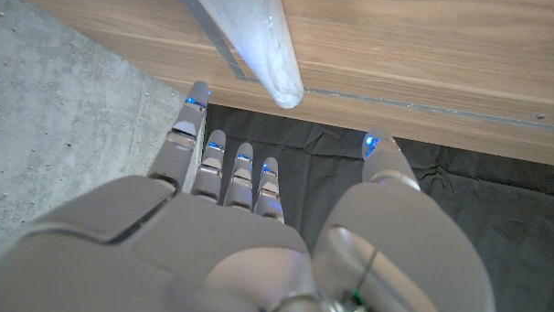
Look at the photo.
camera distance: the plastic wrap @ (x=254, y=38) less than the spot at pixel (x=424, y=60)?
Answer:
Yes
camera distance: the spot at pixel (x=506, y=219) less than the spot at pixel (x=447, y=99)?
Answer:
No
camera distance: the spot at pixel (x=515, y=121) less than the spot at pixel (x=421, y=121)?
Answer:
Yes
camera to the spot at pixel (x=193, y=76) distance pls
[centimeters] Just the number.
Answer:
38.1
Estimate the distance from the camera to the spot at pixel (x=131, y=61). [centimeters] Just the number.
Answer:
37.3
Estimate the distance that separates the plastic wrap @ (x=254, y=38) and the spot at pixel (x=131, y=61). [centimeters] Just the number.
Answer:
35.6
